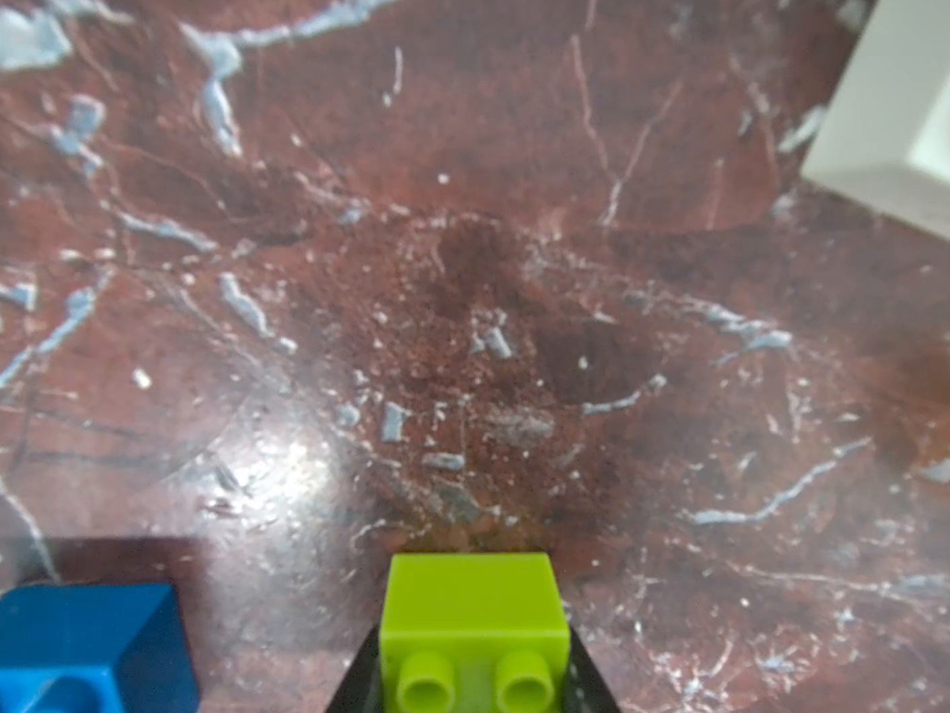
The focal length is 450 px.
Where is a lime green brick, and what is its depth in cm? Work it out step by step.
Position in the image: (472, 623)
Endpoints: (382, 671), (564, 671)
Apparent size = 564 - 382 = 182 px
True size ≈ 3.0 cm
Depth = focal length × true size / apparent size = 450 × 3.0 / 182 = 7.4 cm
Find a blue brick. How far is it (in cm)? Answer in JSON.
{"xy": [59, 699], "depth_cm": 7.4}
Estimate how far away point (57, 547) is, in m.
0.09
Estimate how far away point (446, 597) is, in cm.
8.0
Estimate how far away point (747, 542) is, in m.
0.10
